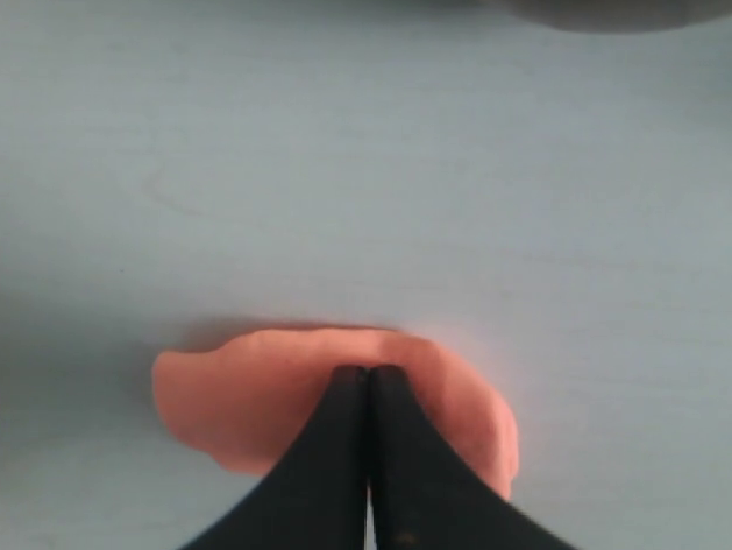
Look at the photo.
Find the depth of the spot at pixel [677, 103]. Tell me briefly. Somewhere near 9.1 centimetres.
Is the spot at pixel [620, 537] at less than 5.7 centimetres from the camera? No.
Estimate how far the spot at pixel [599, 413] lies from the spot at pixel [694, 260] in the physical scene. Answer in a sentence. It comes to 3.3 centimetres.
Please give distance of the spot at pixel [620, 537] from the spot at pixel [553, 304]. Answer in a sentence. I get 5.4 centimetres.
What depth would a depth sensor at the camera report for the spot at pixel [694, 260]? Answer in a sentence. I'd estimate 9.9 centimetres.
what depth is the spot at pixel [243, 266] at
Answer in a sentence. It's roughly 10.8 centimetres from the lens.
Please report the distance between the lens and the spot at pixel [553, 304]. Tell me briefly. 10.4 centimetres or so.
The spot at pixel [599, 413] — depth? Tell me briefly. Looks like 11.1 centimetres.
